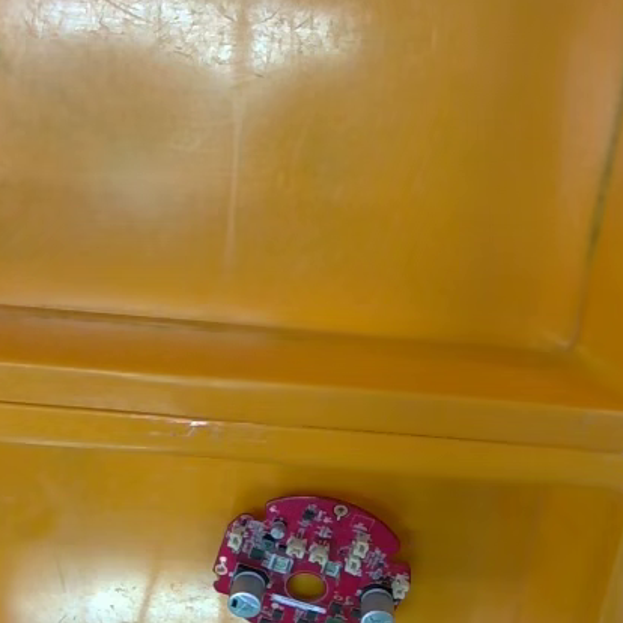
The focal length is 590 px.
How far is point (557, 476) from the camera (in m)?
0.209
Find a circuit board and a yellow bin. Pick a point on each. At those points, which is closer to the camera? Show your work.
Circuit board: at (346, 553), depth ≈ 27.6 cm
Yellow bin: at (452, 238), depth ≈ 24.8 cm
Comparison: 24.8 < 27.6
Answer: yellow bin
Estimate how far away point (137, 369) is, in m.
0.203
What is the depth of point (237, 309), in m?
0.257
